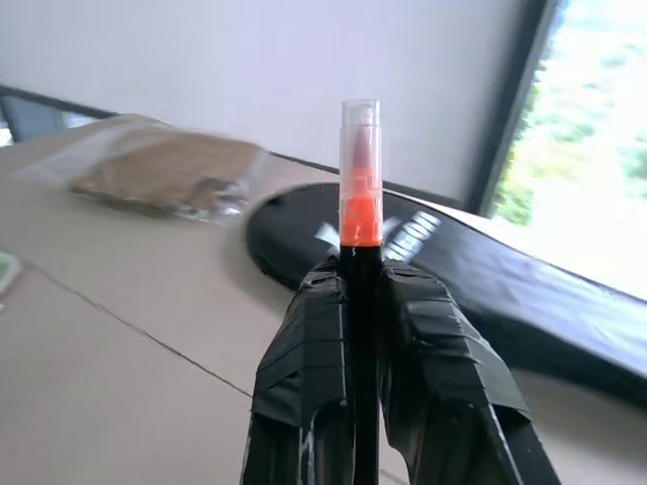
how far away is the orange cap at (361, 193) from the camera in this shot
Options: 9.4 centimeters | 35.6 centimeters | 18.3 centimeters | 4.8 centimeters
9.4 centimeters
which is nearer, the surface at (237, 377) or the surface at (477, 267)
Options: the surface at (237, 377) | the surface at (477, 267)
the surface at (237, 377)
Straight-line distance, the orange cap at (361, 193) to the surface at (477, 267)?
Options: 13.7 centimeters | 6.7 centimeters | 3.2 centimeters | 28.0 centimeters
28.0 centimeters
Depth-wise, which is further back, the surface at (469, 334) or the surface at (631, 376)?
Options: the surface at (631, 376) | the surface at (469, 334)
the surface at (631, 376)
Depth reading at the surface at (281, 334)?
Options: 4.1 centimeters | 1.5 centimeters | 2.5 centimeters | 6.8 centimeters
6.8 centimeters
